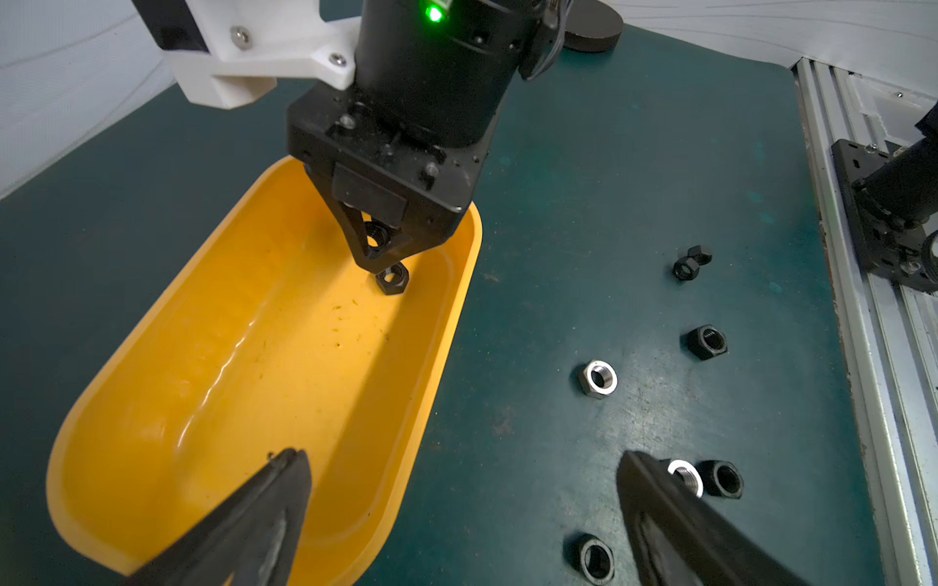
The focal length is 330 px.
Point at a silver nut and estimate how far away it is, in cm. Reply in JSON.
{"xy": [597, 375], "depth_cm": 25.4}
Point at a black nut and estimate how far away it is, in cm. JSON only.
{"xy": [705, 340], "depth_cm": 27.3}
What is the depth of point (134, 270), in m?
0.26
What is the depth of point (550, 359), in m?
0.26
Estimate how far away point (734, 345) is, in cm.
27.7
